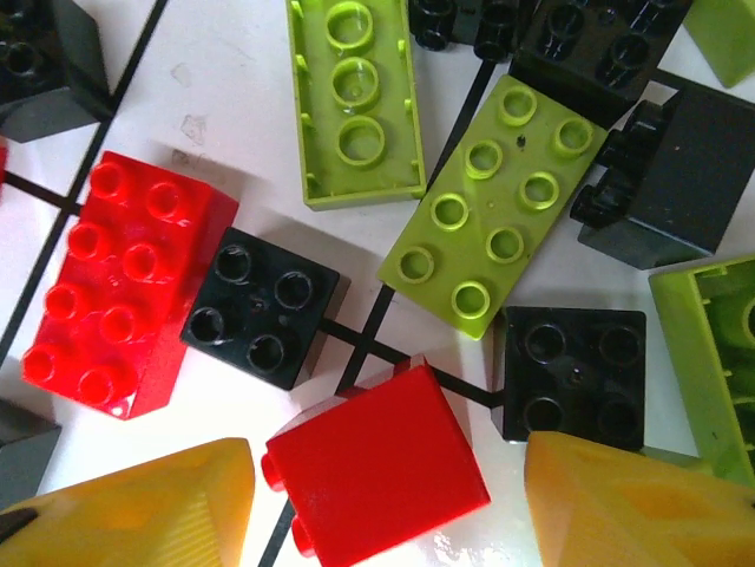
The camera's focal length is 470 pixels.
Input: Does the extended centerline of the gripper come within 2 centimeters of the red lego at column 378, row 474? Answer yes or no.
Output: yes
